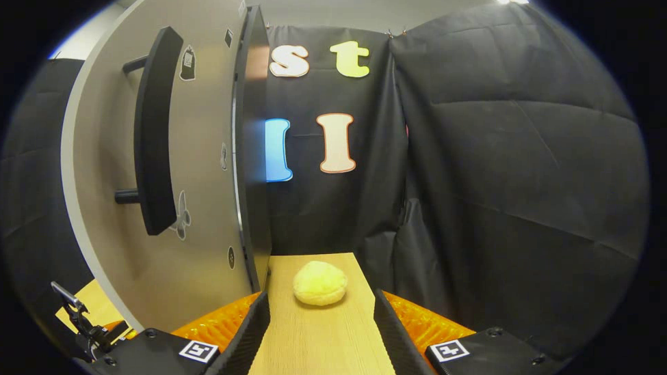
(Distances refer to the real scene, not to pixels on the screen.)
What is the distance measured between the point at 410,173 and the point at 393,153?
12.9 centimetres

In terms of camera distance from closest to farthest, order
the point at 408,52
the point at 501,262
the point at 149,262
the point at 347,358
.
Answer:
the point at 149,262, the point at 347,358, the point at 501,262, the point at 408,52

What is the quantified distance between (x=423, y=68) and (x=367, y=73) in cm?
29.4

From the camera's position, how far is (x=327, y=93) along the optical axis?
90.7cm

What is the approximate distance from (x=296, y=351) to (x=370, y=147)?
2.975 ft

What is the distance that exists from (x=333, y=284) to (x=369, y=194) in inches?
21.62

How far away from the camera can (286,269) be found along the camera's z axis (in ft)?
2.278

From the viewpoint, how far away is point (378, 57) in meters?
0.933

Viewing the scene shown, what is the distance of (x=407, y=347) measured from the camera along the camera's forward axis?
6.7 cm

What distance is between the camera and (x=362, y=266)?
0.972m

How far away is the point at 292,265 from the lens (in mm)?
727

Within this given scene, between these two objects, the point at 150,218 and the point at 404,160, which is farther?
the point at 404,160

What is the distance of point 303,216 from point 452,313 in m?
0.771

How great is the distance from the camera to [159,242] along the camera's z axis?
11.9 cm

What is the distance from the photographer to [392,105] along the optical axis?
0.947 m

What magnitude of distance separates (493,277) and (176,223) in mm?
751

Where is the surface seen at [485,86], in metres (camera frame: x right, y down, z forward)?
(0.478, -0.372, 0.491)

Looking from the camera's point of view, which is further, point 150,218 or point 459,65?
point 459,65

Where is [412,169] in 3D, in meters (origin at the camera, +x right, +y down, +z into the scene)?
(0.354, -0.097, 0.928)

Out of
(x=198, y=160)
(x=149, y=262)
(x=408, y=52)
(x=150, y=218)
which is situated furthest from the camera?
(x=408, y=52)

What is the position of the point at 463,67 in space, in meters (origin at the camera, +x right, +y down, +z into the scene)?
(0.458, -0.489, 0.552)

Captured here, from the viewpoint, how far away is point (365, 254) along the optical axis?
98.0cm

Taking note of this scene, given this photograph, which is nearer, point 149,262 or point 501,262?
point 149,262
